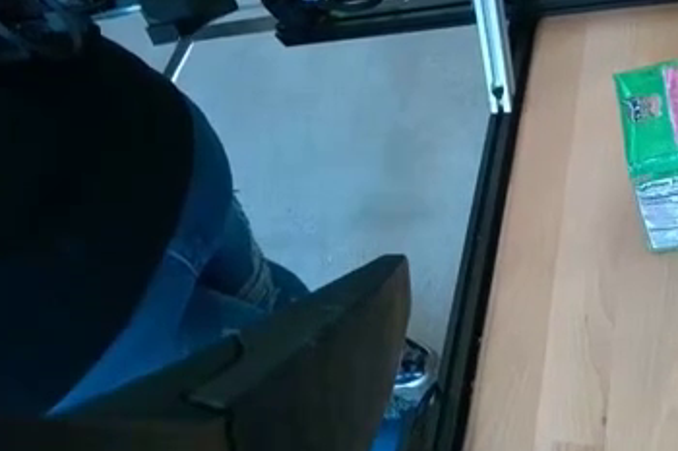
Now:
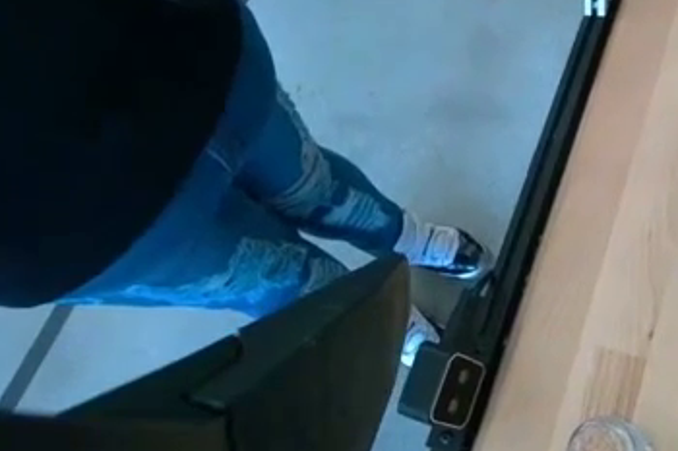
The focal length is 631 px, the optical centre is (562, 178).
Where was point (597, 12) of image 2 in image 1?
[503, 109]
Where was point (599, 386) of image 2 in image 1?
out of view
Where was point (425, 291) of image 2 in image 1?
hidden
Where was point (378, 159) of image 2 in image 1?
[303, 278]
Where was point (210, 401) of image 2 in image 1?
on the gripper
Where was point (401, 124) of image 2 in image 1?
[324, 238]
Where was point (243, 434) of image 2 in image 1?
on the gripper
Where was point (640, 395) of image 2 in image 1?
out of view
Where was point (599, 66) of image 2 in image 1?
[512, 161]
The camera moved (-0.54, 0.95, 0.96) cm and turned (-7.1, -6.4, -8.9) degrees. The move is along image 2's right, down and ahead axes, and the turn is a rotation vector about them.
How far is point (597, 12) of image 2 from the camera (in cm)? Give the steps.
In image 1: (503, 109)
Lens distortion: small
With the camera's turn undone = (503, 109) rotated by (7.1, 6.4, 8.9) degrees = (591, 26)
Shift in y = 26 - 12 = 14 px
Pixels from centre = 26 - 178 = -152 px
Depth = (focal length * move down - pixels from centre * move ahead) / shift = (631 * 0.95 - (-152) * 0.96) / 14 = (599.45 - (-145.92)) / 14 = 745.37 / 14 = 53.2 cm
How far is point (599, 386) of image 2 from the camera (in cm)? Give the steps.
In image 1: out of view, so can't triangulate
Depth ≈ 40.5 cm
